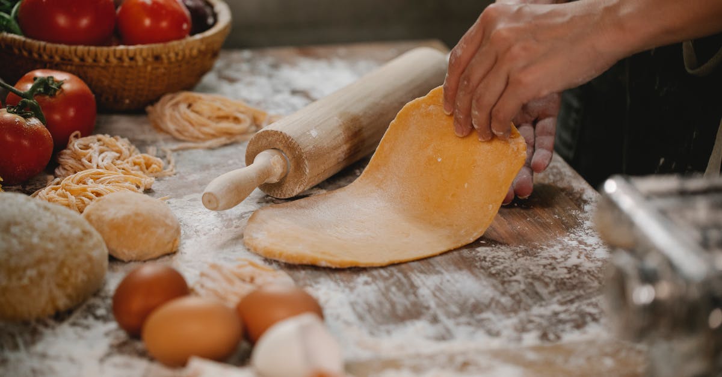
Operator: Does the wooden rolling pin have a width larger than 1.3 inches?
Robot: Yes.
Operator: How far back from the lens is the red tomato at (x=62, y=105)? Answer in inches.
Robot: That's 31.4 inches.
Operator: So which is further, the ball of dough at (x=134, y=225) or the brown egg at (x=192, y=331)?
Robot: The ball of dough is the more distant one.
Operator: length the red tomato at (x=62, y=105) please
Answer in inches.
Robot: Approximately 2.7 inches.
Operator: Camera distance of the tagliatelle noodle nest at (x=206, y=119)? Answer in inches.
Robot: That's 34.5 inches.
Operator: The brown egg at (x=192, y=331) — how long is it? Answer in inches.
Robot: I'd put the brown egg at (x=192, y=331) at 2.2 inches.
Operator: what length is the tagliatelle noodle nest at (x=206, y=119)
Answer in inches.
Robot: I make the tagliatelle noodle nest at (x=206, y=119) about 4.2 inches.
